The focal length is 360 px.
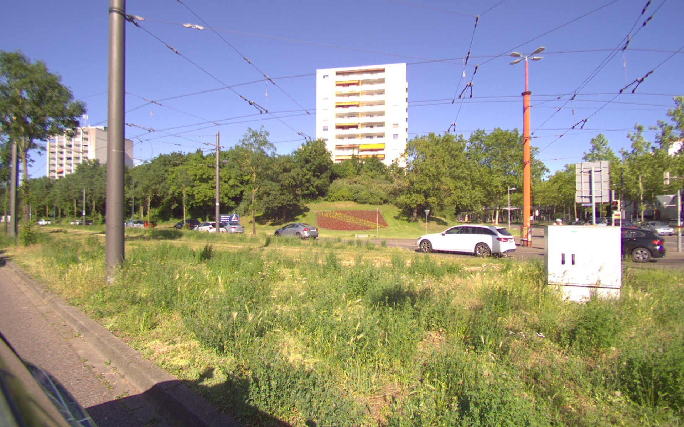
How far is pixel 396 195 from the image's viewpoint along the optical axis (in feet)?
177

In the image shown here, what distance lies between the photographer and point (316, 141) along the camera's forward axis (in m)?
53.2

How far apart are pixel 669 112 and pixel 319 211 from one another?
133ft

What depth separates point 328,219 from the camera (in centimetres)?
4754

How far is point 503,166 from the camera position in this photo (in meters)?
69.7

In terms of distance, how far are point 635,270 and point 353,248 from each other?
1205cm

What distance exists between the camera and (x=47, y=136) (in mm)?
17095

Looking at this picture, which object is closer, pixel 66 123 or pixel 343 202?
pixel 66 123

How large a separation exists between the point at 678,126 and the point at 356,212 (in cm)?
3553

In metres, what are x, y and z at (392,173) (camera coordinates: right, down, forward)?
(9.34, -6.28, 59.79)

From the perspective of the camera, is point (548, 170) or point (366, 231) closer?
point (366, 231)

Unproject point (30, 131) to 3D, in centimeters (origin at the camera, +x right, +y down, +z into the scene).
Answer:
(-1428, -364, 1656)

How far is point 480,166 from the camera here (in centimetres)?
7403

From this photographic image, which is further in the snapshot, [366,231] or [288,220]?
[288,220]

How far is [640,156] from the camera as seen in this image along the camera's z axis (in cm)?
4329

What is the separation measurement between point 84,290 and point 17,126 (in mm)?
12909

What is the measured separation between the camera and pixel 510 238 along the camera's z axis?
49.9ft

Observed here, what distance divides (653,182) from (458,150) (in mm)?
33194

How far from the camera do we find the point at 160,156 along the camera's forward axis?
2476 inches

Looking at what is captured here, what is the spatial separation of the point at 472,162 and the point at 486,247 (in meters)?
58.7

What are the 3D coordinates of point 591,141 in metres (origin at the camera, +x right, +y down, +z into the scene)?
(39.00, -10.53, 54.44)

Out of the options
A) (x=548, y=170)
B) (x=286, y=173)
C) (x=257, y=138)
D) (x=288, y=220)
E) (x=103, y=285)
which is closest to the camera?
(x=103, y=285)

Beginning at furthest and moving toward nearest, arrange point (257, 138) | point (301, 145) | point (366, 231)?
point (301, 145)
point (366, 231)
point (257, 138)
